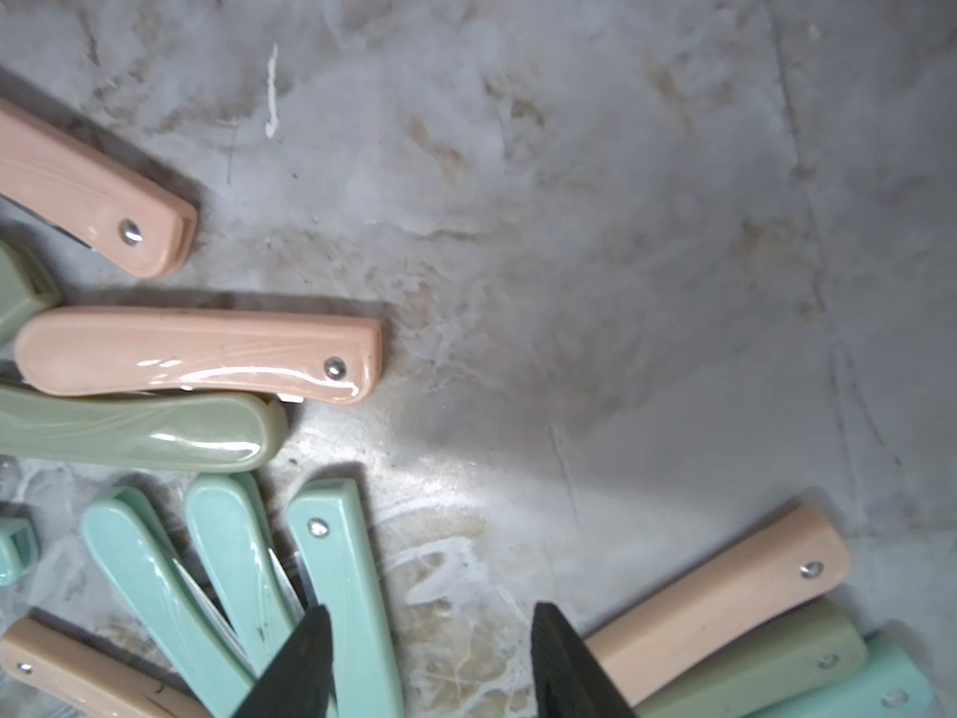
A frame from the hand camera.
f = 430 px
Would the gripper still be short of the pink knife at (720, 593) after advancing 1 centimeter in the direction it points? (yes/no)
Yes.
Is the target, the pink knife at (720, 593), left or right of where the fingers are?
Right.
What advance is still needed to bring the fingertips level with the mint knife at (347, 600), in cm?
Around 2.7 centimeters.
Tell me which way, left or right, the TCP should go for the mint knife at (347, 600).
Left.
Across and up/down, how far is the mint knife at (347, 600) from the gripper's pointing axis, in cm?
Left by 2.7 centimeters, down by 2.6 centimeters.
